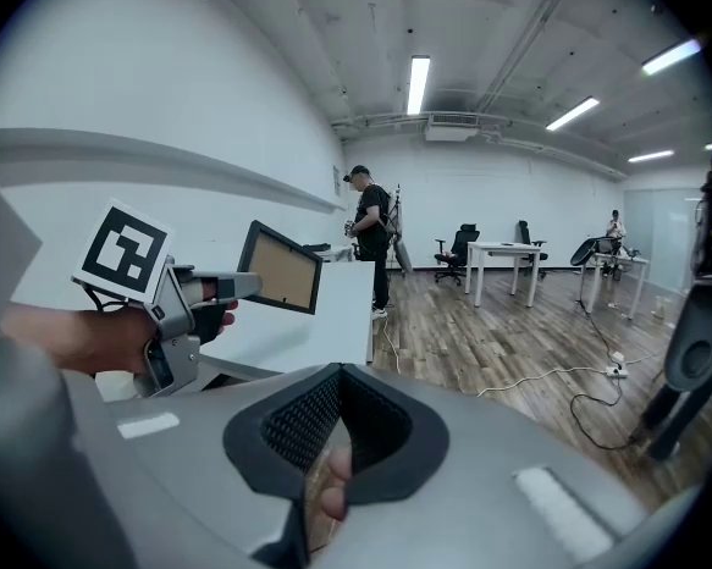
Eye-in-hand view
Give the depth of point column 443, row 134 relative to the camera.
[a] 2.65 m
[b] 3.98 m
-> [a] 2.65 m
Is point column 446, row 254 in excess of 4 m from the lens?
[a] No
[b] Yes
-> [a] No
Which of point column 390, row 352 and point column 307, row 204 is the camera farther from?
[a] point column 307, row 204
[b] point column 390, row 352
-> [a] point column 307, row 204
